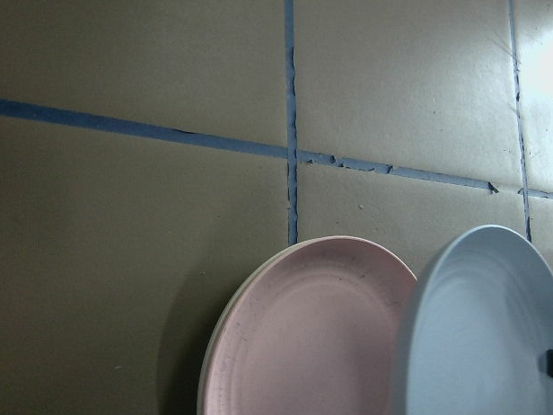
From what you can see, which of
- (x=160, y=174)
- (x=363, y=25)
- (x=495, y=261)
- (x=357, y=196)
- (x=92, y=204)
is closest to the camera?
(x=92, y=204)

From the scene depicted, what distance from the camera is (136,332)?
0.277 m

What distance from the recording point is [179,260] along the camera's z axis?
0.977 ft

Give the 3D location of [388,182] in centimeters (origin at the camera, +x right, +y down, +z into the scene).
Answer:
(11.3, -2.5, 42.3)

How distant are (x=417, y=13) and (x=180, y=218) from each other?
14.76 inches

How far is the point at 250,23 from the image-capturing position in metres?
0.353

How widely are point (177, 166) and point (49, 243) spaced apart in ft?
0.320

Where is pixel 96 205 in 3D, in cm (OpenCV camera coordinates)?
(-11.7, -0.1, 27.2)

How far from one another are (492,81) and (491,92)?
1.8 cm

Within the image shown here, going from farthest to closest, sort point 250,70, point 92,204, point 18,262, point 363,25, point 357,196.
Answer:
point 363,25 > point 357,196 > point 250,70 > point 92,204 > point 18,262

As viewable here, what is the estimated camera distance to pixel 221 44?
336 millimetres

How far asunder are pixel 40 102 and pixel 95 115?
0.032 m

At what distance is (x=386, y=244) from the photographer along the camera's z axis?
0.412m

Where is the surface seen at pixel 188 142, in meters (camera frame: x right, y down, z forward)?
(-0.066, -0.048, 0.311)

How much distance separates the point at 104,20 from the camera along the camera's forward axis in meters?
0.288

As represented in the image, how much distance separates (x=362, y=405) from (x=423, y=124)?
0.297m

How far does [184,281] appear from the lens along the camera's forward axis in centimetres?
29.8

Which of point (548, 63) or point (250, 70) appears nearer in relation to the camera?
point (250, 70)

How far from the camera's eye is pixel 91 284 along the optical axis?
266mm

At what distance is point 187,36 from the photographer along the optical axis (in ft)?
1.050

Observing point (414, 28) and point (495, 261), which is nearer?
point (495, 261)

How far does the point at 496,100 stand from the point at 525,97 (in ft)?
0.279
